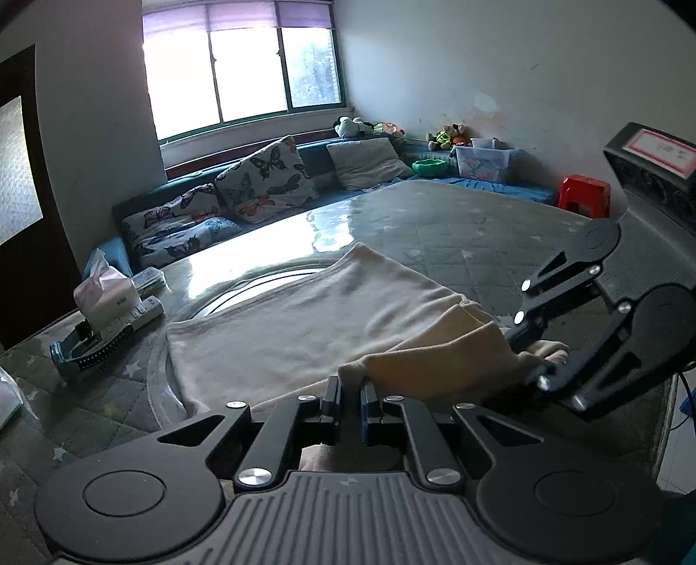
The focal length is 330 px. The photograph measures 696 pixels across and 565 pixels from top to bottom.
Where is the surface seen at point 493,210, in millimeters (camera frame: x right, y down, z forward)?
(286, -195, 587)

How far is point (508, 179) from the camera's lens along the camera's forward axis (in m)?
1.943

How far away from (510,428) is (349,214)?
2.006 ft

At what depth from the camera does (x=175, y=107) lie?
6.819 feet

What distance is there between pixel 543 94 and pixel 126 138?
2.730 m

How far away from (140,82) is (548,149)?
9.030 ft

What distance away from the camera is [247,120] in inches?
99.27

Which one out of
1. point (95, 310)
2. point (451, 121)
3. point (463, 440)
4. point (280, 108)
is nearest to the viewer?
point (463, 440)

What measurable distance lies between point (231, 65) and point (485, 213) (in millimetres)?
2925

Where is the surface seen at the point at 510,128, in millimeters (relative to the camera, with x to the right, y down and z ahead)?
(1149, -1286, 1873)

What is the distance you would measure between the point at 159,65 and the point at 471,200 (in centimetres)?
285.7

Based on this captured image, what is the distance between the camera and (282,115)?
8.468 feet

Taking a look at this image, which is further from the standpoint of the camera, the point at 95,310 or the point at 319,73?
the point at 319,73

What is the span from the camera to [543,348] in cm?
22.1

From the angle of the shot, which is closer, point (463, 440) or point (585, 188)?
point (463, 440)

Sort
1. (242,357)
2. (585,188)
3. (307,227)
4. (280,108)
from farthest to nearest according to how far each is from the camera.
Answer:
(280,108) → (585,188) → (307,227) → (242,357)

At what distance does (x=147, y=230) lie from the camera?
1555 millimetres

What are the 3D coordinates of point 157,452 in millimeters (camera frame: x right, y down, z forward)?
(-46, 35, 61)

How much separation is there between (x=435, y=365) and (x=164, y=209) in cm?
193.6

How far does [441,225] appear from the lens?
1.750 feet

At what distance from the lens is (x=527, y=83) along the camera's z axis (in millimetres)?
1573

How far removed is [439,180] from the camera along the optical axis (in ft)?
6.956
